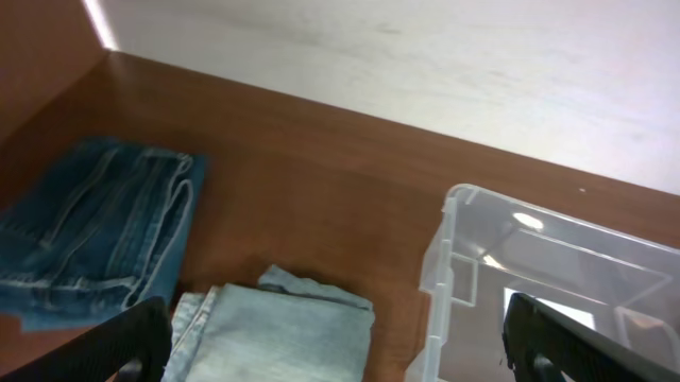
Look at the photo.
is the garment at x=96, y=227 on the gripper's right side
nope
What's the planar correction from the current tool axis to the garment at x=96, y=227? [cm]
left by 28.8, down by 14.3
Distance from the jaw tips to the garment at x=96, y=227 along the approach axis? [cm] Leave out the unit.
27.2
